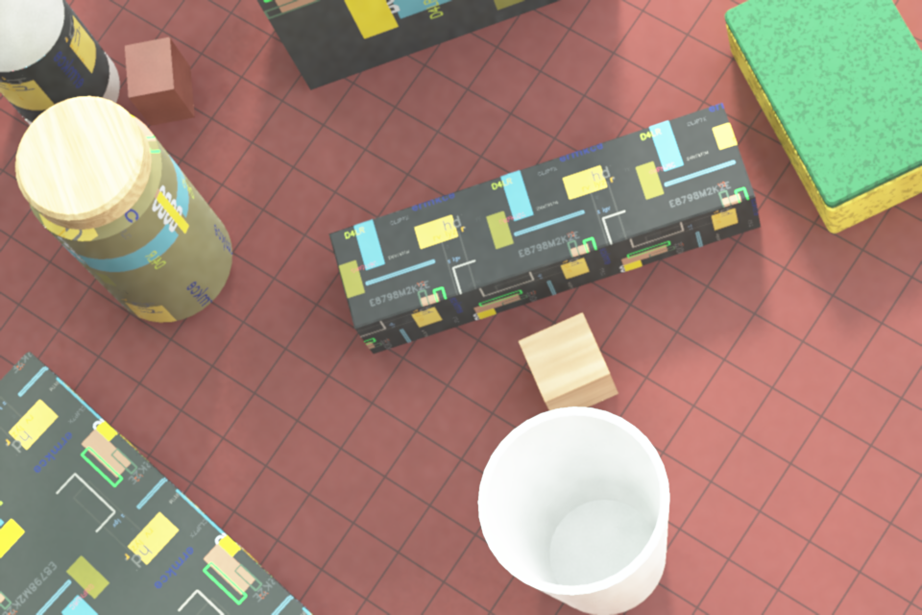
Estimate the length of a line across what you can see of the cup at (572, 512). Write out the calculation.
Actual size ≈ 7.8 cm
Edges: (567, 604), (579, 407)
Size in the image = √((579 − 567)² + (604 − 407)²) = 197 px
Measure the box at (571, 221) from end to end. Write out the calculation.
Actual size ≈ 18.4 cm
Edges: (346, 296), (743, 164)
Size in the image = √((743 − 346)² + (296 − 164)²) = 418 px
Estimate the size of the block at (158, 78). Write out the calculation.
Actual size ≈ 4.1 cm
Edges: (152, 40), (166, 122)
Size in the image = √((166 − 152)² + (122 − 40)²) = 83 px
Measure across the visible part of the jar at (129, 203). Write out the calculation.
Actual size ≈ 5.9 cm
Edges: (75, 257), (173, 161)
Size in the image = √((173 − 75)² + (257 − 161)²) = 137 px
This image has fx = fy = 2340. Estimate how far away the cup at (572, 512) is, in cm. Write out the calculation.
Distance from the camera = focal length × actual size ÷ size in the image = 2340 × 7.8 ÷ 197 = 92.6 cm
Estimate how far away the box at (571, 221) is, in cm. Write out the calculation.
Distance from the camera = focal length × actual size ÷ size in the image = 2340 × 18.4 ÷ 418 = 103.0 cm
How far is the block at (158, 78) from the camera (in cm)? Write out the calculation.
Distance from the camera = focal length × actual size ÷ size in the image = 2340 × 4.1 ÷ 83 = 115.6 cm
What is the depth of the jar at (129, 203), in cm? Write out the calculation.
Distance from the camera = focal length × actual size ÷ size in the image = 2340 × 5.9 ÷ 137 = 100.8 cm
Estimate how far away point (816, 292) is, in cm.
103.6
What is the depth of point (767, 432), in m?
1.02
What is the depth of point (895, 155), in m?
1.01
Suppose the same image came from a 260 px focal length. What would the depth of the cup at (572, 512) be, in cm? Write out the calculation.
Distance from the camera = focal length × actual size ÷ size in the image = 260 × 7.8 ÷ 197 = 10.3 cm
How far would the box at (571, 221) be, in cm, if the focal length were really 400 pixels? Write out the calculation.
Distance from the camera = focal length × actual size ÷ size in the image = 400 × 18.4 ÷ 418 = 17.6 cm
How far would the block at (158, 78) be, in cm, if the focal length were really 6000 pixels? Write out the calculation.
Distance from the camera = focal length × actual size ÷ size in the image = 6000 × 4.1 ÷ 83 = 296.4 cm
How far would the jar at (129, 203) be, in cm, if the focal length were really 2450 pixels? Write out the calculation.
Distance from the camera = focal length × actual size ÷ size in the image = 2450 × 5.9 ÷ 137 = 105.5 cm
